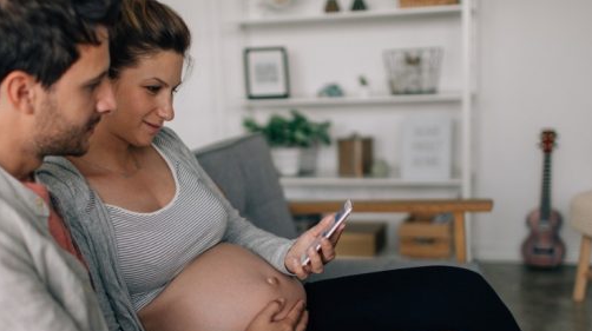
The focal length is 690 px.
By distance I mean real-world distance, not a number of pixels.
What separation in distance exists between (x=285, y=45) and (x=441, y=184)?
1.09 m

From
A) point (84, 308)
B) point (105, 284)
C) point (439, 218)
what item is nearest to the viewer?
point (84, 308)

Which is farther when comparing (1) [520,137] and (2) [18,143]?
(1) [520,137]

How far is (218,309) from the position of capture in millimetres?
1282

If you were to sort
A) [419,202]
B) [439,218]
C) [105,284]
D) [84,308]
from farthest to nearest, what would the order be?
[439,218], [419,202], [105,284], [84,308]

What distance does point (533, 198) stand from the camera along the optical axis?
3.53 meters

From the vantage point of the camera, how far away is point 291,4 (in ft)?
11.8

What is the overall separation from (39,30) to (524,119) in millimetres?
2997

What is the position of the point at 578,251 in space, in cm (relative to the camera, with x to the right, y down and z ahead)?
(142, 43, 349)

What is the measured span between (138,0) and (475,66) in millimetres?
2441

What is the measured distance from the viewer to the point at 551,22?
3.37m

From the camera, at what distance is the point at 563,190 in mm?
3476

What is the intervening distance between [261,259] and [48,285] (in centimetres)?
64

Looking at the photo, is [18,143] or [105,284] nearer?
[18,143]

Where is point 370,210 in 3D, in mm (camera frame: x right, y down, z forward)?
(239, 143, 2213)

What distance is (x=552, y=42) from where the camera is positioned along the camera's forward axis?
338 cm

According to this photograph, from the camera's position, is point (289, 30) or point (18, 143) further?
point (289, 30)

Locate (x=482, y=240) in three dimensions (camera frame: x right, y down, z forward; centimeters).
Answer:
(98, 39, 363)

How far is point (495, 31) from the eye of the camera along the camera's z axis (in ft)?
11.2

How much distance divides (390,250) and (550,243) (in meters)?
0.80

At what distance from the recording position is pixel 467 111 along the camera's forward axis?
10.6ft

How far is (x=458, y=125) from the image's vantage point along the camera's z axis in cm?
356
